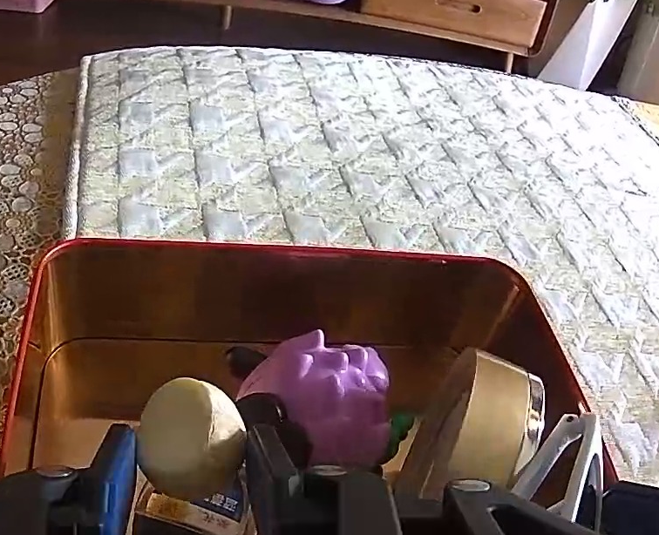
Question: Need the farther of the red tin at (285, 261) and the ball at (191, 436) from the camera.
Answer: The red tin

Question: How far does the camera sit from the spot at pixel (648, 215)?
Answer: 0.455 m

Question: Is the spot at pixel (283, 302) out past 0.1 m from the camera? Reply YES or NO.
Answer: YES

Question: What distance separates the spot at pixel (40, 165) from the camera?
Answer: 0.341 m

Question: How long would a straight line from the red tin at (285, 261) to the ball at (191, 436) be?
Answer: 0.102 m

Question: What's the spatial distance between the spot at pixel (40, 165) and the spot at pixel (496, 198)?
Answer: 0.280 m

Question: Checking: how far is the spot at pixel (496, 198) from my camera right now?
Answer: 0.411 m

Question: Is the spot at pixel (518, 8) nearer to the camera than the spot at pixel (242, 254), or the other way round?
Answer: The spot at pixel (242, 254)

